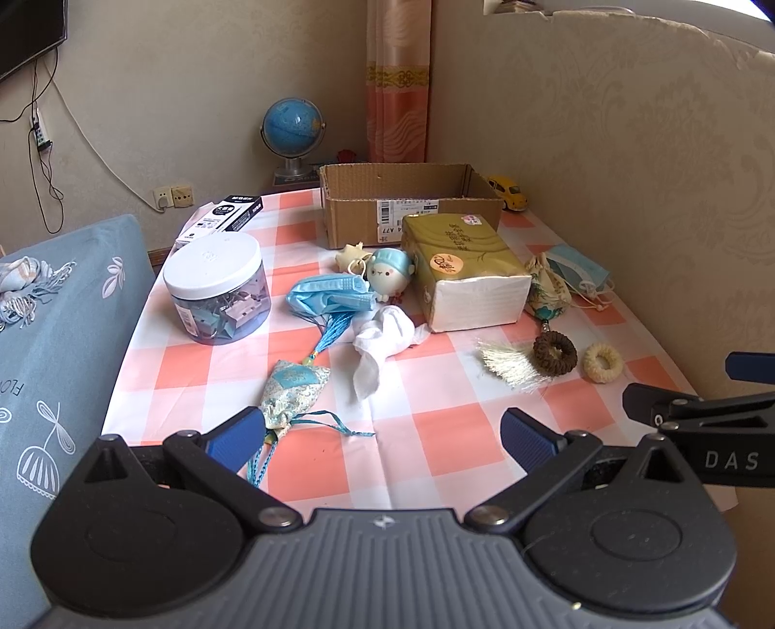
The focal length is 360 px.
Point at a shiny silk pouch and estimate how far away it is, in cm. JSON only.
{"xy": [295, 394], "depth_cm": 25.5}
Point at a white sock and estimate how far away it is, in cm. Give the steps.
Pixel: (382, 341)
Edge pixels: (352, 378), (403, 312)
Apparent size = √((403 - 352)² + (378 - 312)²) = 83 px
Physical size ≈ 7.0 cm
Depth = focal length · physical size / apparent size = 360 · 7.0 / 83 = 30.4 cm
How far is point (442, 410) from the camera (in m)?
0.272
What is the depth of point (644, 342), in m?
0.328
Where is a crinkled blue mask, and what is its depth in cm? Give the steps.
Pixel: (330, 297)
Edge pixels: (286, 299), (369, 289)
Apparent size = √((369 - 286)² + (299 - 289)²) = 84 px
Physical size ≈ 8.0 cm
Depth = focal length · physical size / apparent size = 360 · 8.0 / 84 = 34.3 cm
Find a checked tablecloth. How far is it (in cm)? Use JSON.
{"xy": [437, 436], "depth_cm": 25.4}
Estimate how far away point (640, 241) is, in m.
0.350
